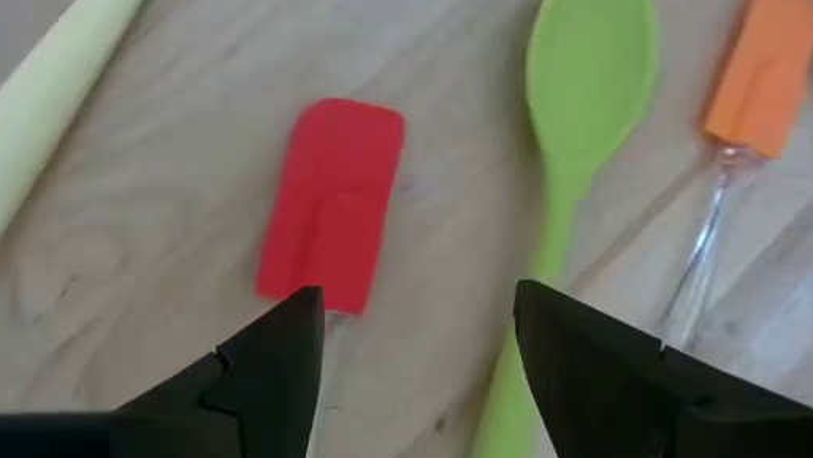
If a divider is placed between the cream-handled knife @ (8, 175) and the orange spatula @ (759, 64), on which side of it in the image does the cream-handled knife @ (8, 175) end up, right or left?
left

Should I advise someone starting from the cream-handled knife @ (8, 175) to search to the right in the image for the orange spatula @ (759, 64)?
yes

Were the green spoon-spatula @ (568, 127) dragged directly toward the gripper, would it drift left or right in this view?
left

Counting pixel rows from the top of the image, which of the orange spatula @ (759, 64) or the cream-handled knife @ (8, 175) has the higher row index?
the cream-handled knife

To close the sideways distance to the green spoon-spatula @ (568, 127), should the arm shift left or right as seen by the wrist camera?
right

